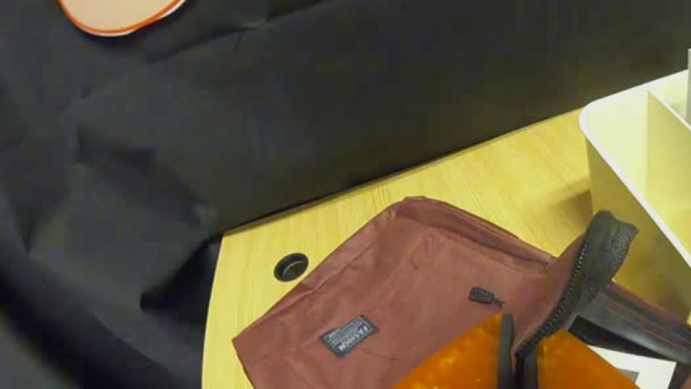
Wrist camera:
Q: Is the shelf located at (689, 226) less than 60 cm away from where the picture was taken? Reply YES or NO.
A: YES
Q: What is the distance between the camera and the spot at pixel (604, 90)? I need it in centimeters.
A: 54.0 cm
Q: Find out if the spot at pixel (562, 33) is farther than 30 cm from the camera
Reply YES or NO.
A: YES
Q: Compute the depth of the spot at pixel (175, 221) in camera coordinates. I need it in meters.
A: 0.704 m
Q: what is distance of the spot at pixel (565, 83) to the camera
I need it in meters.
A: 0.532 m
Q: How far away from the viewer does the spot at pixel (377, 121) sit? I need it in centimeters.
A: 57.8 cm
